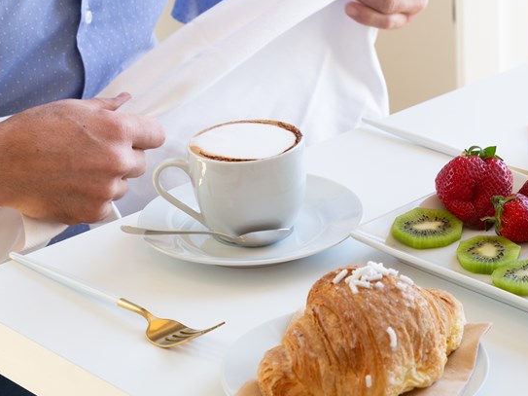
Of the croissant and the white cloth napkin @ column 244, row 74, which lies nearer to the camera?
The croissant

Estimate the distance from the camera to the gold fork @ column 155, row 324. Give it in mm.
1113 mm

